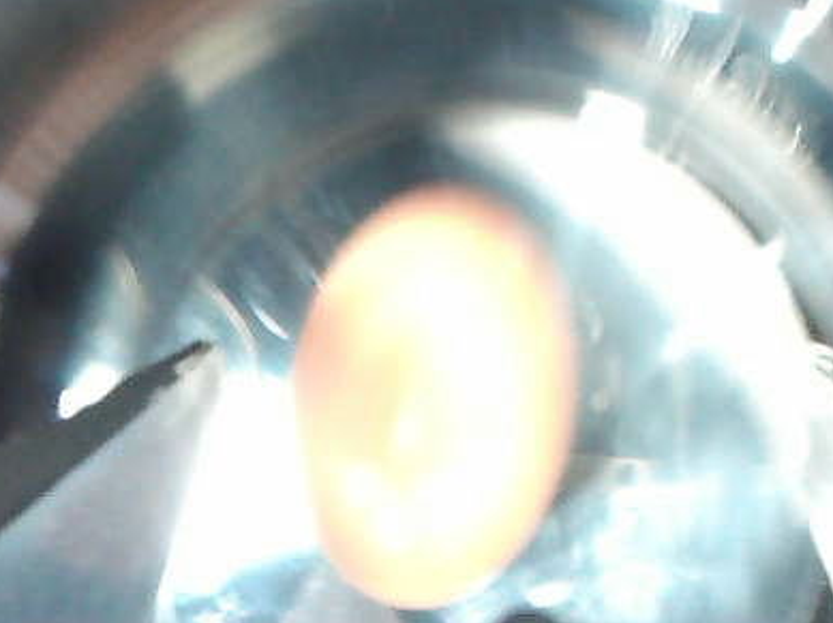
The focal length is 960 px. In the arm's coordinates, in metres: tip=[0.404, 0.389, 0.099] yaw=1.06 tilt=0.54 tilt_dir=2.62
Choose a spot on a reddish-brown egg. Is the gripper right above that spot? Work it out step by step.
Reddish-brown egg: pixel (440, 399)
Where the gripper would land: (517, 365)
Offset right in the picture ≈ -0.010 m
Offset up in the picture ≈ -0.005 m
Picture right, in the arm's axes = (cos(yaw), sin(yaw)) = (cos(1.06), sin(1.06)) = (0.489, 0.872)
Picture up, in the arm's axes = (-sin(yaw), cos(yaw)) = (-0.872, 0.489)
Move = offset right * picture right + offset up * picture up = -0.010 * (0.489, 0.872) + (-0.005) * (-0.872, 0.489) = (-0.001, -0.011) m
Goal = tip + move = (0.404, 0.389) + (-0.001, -0.011) = (0.403, 0.378) m
Distance to move = sqrt((-0.001)^2 + (-0.011)^2) = 0.011 m
Lined up (within 0.02 m)? 0.011 < 0.02, so yes
